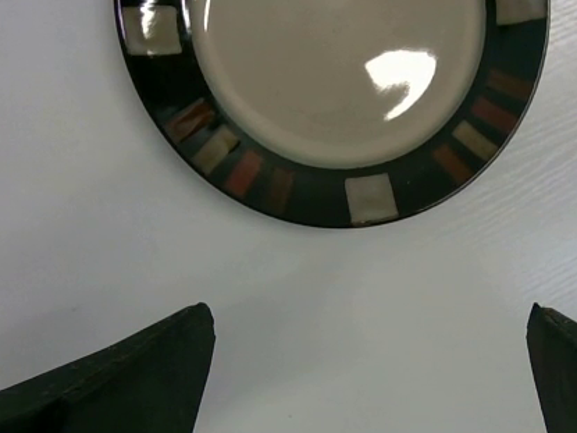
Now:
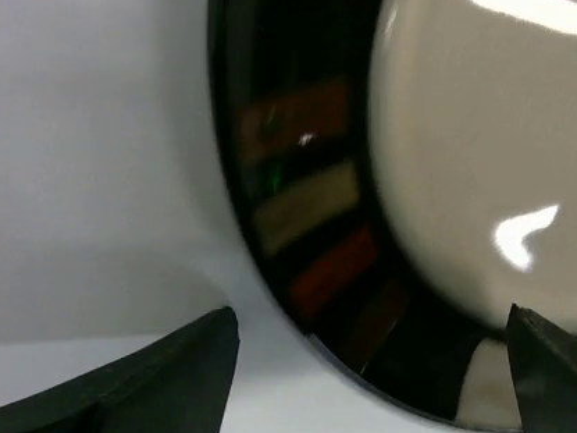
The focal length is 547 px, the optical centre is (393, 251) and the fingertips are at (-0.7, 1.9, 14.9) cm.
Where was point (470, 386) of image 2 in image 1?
[353, 203]
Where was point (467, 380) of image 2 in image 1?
[350, 201]
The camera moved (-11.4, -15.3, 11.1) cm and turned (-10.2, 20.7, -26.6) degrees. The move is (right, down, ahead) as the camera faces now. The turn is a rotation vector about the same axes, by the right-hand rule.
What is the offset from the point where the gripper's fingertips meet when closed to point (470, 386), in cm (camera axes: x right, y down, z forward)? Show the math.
Same point in image 1: (353, 203)
Lens distortion: small
Without the rotation = (353, 203) rotated by (10.2, -20.7, 26.6) degrees = (196, 32)
Parallax in y = 32 − 386 = -354 px
Pixels from centre = 32 − 251 = -219 px
Depth = (focal length × move down − pixels from centre × move ahead) / parallax = (547 × (-15.3) − (-219) × 11.1) / (-354) = (-8369.1 − (-2430.9)) / (-354) = -5938.2 / (-354) = 16.8 cm
Right of the camera = (x − centre x) × depth / focal length = (470 − 393) × 16.8 / 547 = 2.4 cm
Down from the camera = (y − centre y) × depth / focal length = (386 − 251) × 16.8 / 547 = 4.1 cm
From the fingertips = (right, down, depth) − fingertips = (2.4, 4.1, 16.8) − (-0.7, 1.9, 14.9) = (3.1, 2.2, 1.9) cm
Between the fingers? no
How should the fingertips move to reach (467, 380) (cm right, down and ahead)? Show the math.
Same point in image 1: (350, 201)
Lens distortion: small
Without the rotation = (350, 201) rotated by (10.2, -20.7, 26.6) degrees = (194, 28)
Parallax in y = 28 − 380 = -352 px
Pixels from centre = 28 − 251 = -223 px
Depth = (focal length × move down − pixels from centre × move ahead) / parallax = (547 × (-15.3) − (-223) × 11.1) / (-352) = (-8369.1 − (-2475.3)) / (-352) = -5893.8 / (-352) = 16.7 cm
Right of the camera = (x − centre x) × depth / focal length = (467 − 393) × 16.7 / 547 = 2.3 cm
Down from the camera = (y − centre y) × depth / focal length = (380 − 251) × 16.7 / 547 = 3.9 cm
From the fingertips = (right, down, depth) − fingertips = (2.3, 3.9, 16.7) − (-0.7, 1.9, 14.9) = (3.0, 2.0, 1.8) cm
Between the fingers? no
